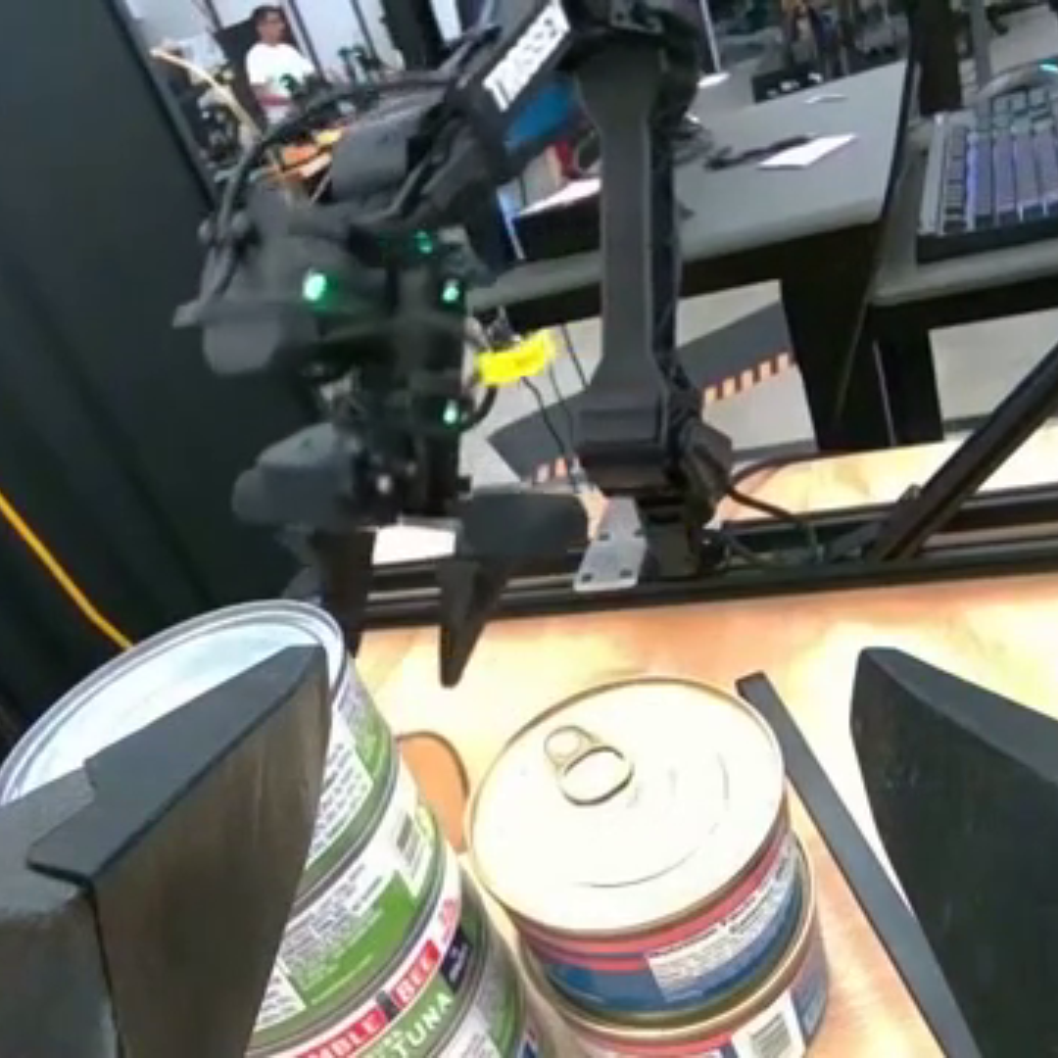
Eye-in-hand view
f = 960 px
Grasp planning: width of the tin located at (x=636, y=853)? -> The real width of the tin located at (x=636, y=853) is roughly 78 mm.
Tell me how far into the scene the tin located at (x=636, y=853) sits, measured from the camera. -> The tin located at (x=636, y=853) sits 241 mm from the camera.
